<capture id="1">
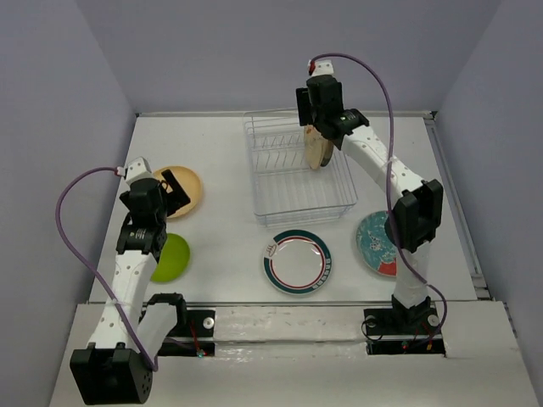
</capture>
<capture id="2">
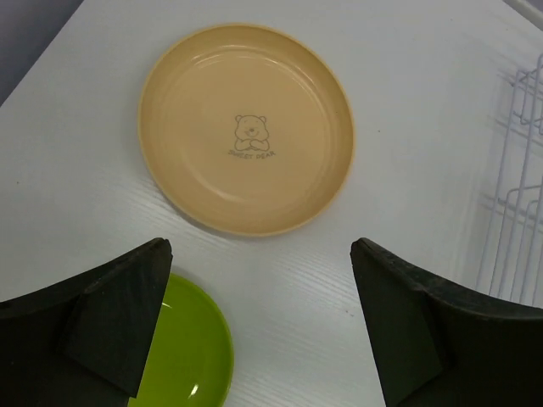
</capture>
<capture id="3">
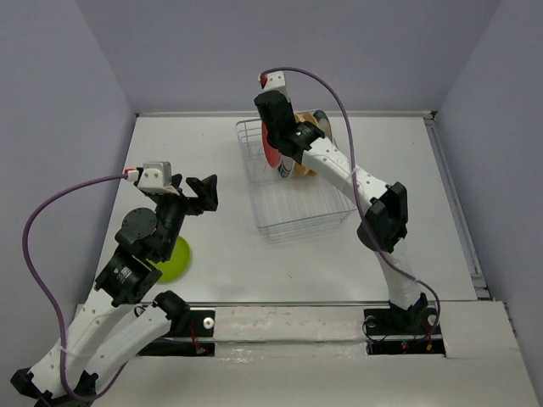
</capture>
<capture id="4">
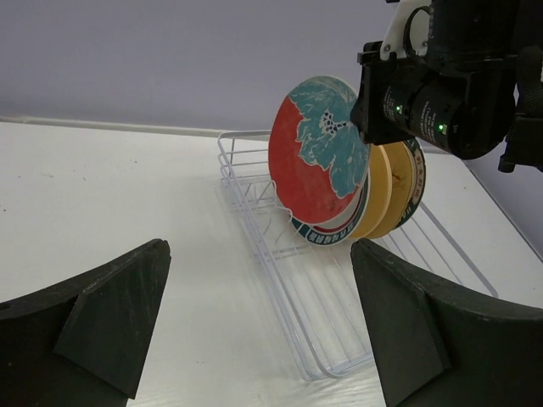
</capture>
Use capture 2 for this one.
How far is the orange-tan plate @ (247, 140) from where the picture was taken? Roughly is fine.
It's about 0.31 m away.
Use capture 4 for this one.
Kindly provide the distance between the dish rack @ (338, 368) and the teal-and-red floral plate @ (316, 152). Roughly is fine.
Approximately 0.30 m.
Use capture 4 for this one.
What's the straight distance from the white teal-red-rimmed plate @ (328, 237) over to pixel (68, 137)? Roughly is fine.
It's about 0.50 m.
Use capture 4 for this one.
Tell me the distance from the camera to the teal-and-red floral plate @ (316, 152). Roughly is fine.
About 0.47 m.
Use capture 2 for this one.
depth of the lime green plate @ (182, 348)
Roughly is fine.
0.28 m from the camera.
